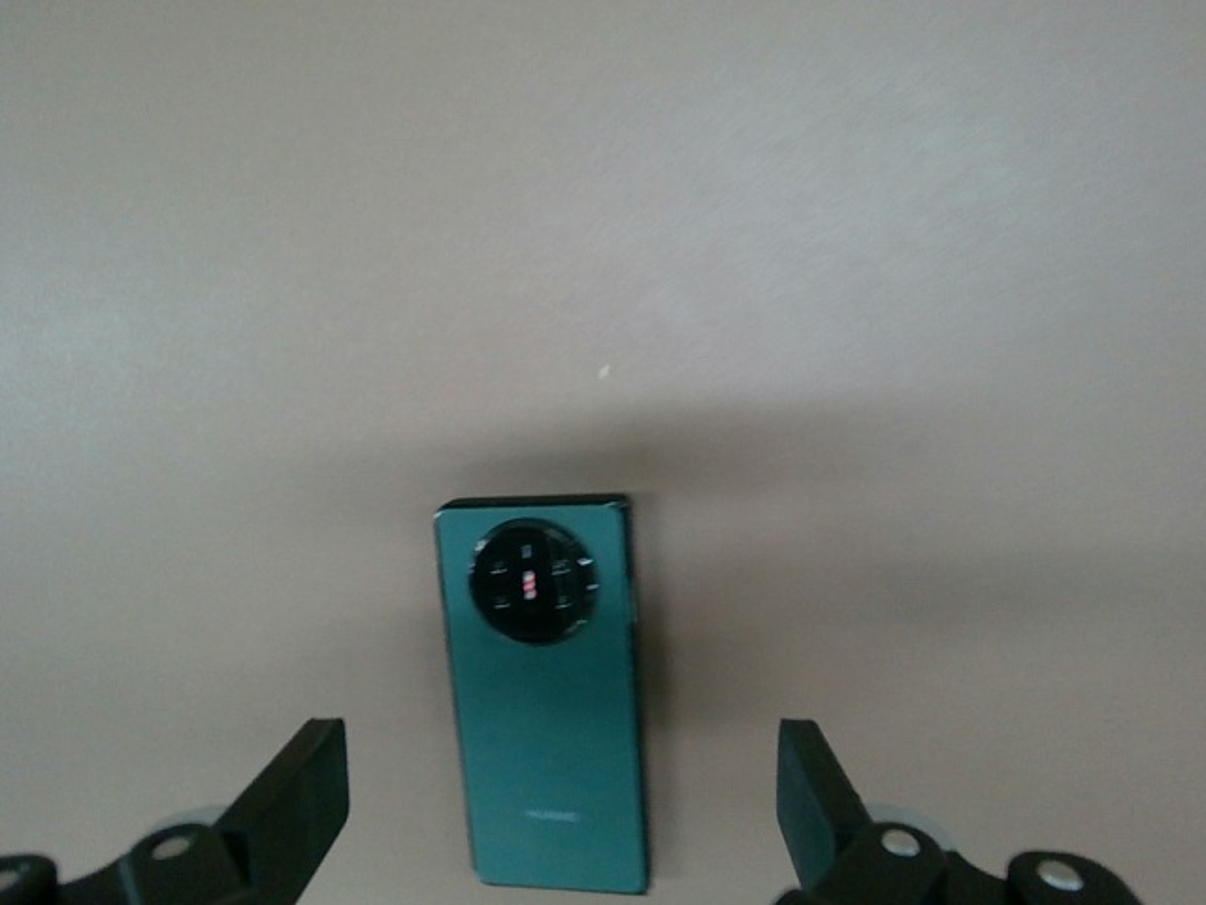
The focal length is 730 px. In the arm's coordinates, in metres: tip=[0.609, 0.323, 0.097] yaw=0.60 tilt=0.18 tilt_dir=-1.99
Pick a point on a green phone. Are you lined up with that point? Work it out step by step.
Green phone: at (543, 717)
Spot straight below the gripper: (620, 589)
Error right in the image: about -0.030 m
Error up in the image: about -0.051 m
Image right, in the arm's axes = (cos(yaw), sin(yaw)) = (cos(0.60), sin(0.60)) = (0.825, 0.565)
Image up, in the arm's axes = (-sin(yaw), cos(yaw)) = (-0.565, 0.825)
Move = error right * image right + error up * image up = -0.030 * (0.825, 0.565) + (-0.051) * (-0.565, 0.825) = (0.004, -0.059) m
Target = tip + move = (0.609, 0.323) + (0.004, -0.059) = (0.613, 0.264) m
Length of the move = sqrt(0.004^2 + (-0.059)^2) = 0.059 m
Lined up (within 0.02 m)? 0.059 >= 0.02, so no
